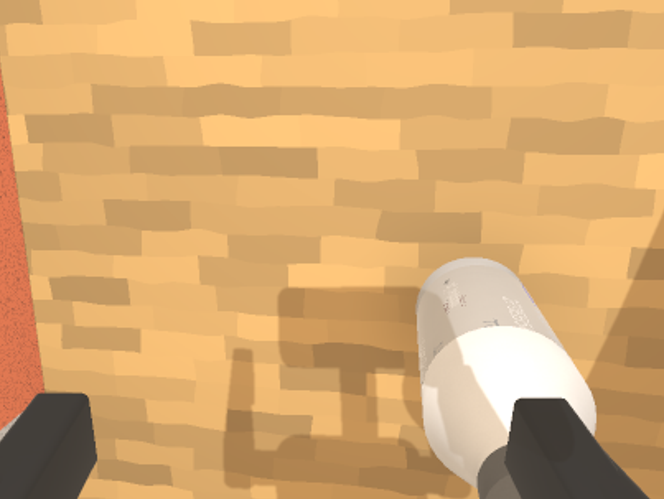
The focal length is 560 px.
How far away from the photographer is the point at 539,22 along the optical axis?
0.895 ft

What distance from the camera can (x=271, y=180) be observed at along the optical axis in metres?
0.308

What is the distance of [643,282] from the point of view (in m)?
0.298

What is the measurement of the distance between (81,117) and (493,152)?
0.225 metres

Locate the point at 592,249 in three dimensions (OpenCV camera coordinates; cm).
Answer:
(13.4, 0.0, 29.7)

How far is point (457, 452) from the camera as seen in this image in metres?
0.190

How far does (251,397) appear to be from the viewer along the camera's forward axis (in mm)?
344

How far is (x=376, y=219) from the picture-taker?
0.306 meters

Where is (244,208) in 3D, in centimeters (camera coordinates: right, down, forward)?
(-4.9, -2.3, 31.4)

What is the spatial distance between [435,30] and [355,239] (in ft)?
0.371

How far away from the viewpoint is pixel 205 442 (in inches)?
14.05

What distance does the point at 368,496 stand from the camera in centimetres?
35.2

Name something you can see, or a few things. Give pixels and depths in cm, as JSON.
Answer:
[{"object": "bottle", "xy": [483, 381], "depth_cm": 19.1}]

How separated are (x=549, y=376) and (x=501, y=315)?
3.8 cm
